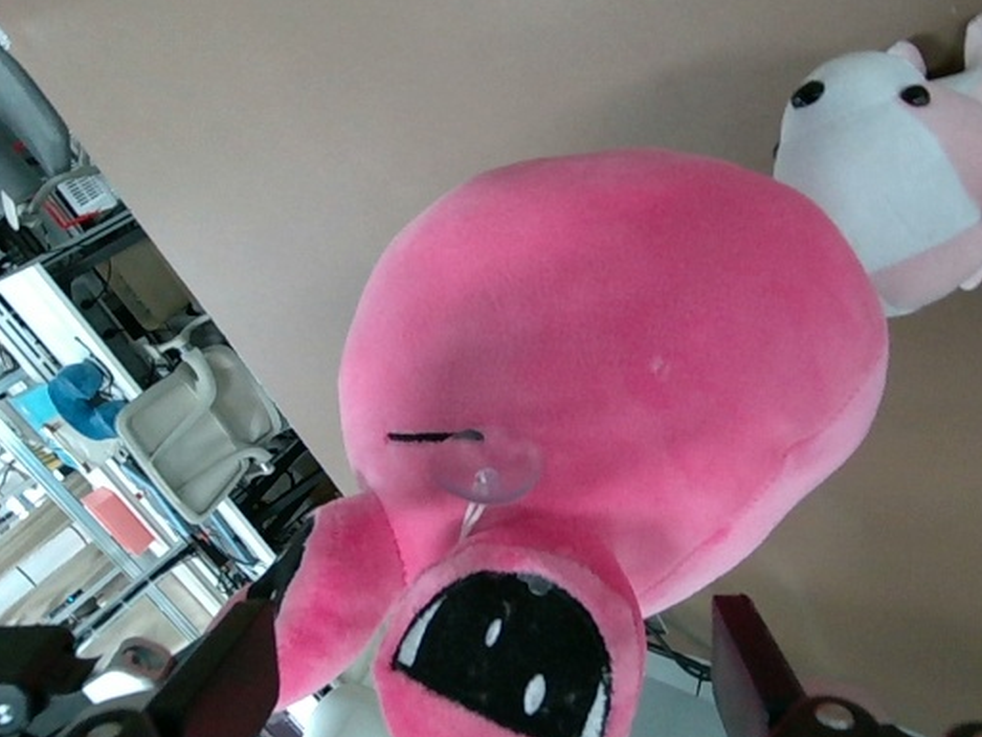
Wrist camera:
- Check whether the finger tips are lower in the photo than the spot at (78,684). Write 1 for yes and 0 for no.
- 0.
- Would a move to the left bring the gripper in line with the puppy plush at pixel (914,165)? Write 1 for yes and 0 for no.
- 0
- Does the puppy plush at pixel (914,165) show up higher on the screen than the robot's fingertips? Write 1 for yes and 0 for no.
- 1.
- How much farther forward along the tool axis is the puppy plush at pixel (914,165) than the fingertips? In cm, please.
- Roughly 14 cm ahead of the tips.
